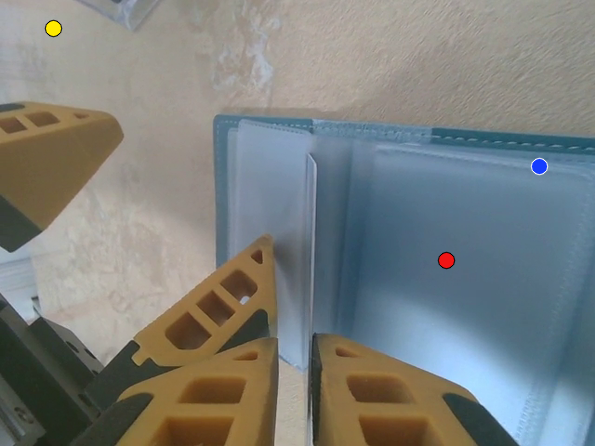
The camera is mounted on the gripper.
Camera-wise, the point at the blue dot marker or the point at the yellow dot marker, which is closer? The point at the blue dot marker.
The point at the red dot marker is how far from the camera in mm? 102 millimeters.
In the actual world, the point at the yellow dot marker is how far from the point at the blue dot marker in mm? 367 millimeters.
